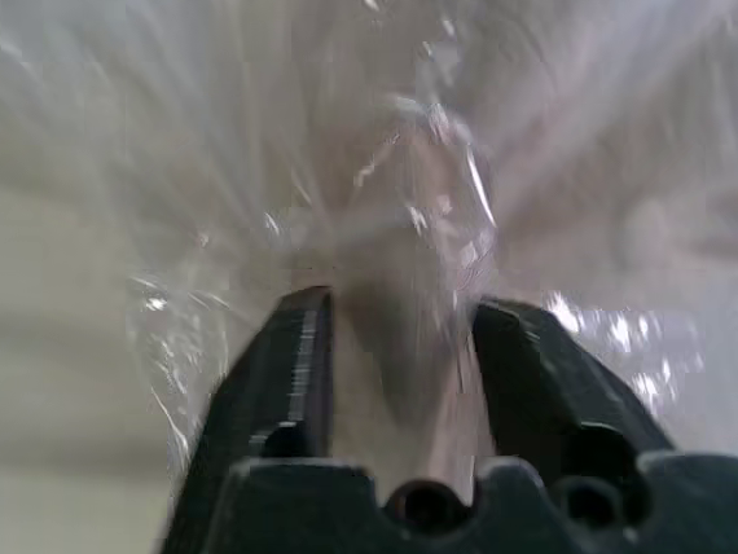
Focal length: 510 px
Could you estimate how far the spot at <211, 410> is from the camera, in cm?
About 7.0 cm from the camera.
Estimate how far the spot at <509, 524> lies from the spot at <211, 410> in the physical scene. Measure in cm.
About 4.2 cm apart.
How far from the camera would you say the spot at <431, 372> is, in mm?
99 mm or so.
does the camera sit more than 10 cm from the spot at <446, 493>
No.
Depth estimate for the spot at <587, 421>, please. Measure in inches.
The camera is 2.5 in from the spot at <587, 421>.
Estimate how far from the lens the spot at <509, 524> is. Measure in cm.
About 5.1 cm from the camera.
